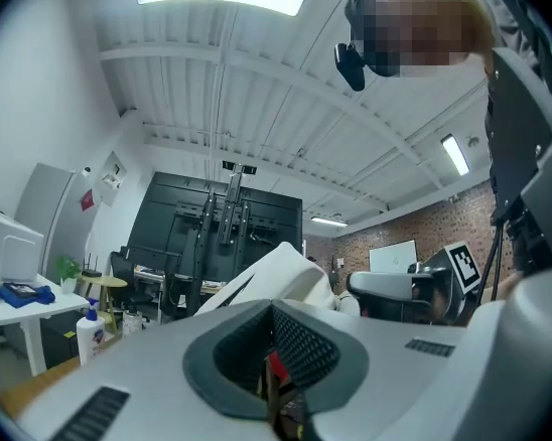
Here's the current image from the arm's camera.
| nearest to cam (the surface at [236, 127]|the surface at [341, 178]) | surface at [236, 127] |
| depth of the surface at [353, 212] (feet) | 16.0 |
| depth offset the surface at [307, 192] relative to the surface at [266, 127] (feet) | 5.8 |
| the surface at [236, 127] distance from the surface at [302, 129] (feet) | 3.4 |
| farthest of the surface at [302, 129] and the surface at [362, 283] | surface at [302, 129] |
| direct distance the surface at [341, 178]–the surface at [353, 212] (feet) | 6.8 |
